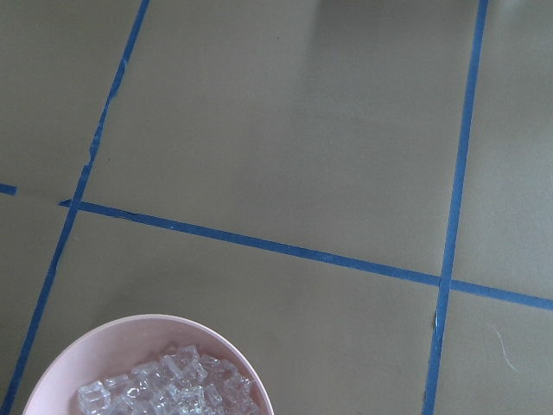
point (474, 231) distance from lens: 413 mm
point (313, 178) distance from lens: 434 mm
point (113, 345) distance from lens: 345 mm
